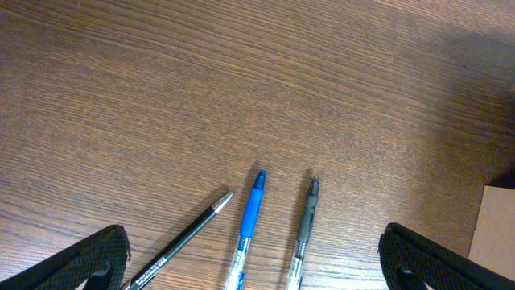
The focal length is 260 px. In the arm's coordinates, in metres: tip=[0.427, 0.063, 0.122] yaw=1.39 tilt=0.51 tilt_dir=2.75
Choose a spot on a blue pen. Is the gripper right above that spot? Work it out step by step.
Blue pen: pixel (235, 278)
Spot straight below the gripper: (239, 191)
Offset right in the picture ≈ -0.003 m
Offset up in the picture ≈ -0.073 m
Picture right, in the arm's axes = (cos(yaw), sin(yaw)) = (cos(1.39), sin(1.39)) = (0.180, 0.984)
Picture up, in the arm's axes = (-sin(yaw), cos(yaw)) = (-0.984, 0.180)
Move = offset right * picture right + offset up * picture up = -0.003 * (0.180, 0.984) + (-0.073) * (-0.984, 0.180) = (0.071, -0.016) m
Target = tip + move = (0.427, 0.063) + (0.071, -0.016) = (0.498, 0.047) m
Length of the move = sqrt(0.071^2 + (-0.016)^2) = 0.073 m
Lined up (within 0.02 m)? 0.073 >= 0.02, so no
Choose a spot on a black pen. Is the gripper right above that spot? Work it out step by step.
Black pen: pixel (146, 275)
Spot straight below the gripper: (239, 191)
Offset right in the picture ≈ -0.074 m
Offset up in the picture ≈ -0.065 m
Picture right, in the arm's axes = (cos(yaw), sin(yaw)) = (cos(1.39), sin(1.39)) = (0.180, 0.984)
Picture up, in the arm's axes = (-sin(yaw), cos(yaw)) = (-0.984, 0.180)
Move = offset right * picture right + offset up * picture up = -0.074 * (0.180, 0.984) + (-0.065) * (-0.984, 0.180) = (0.051, -0.085) m
Target = tip + move = (0.427, 0.063) + (0.051, -0.085) = (0.478, -0.022) m
Length of the move = sqrt(0.051^2 + (-0.085)^2) = 0.099 m
Lined up (within 0.02 m)? 0.099 >= 0.02, so no
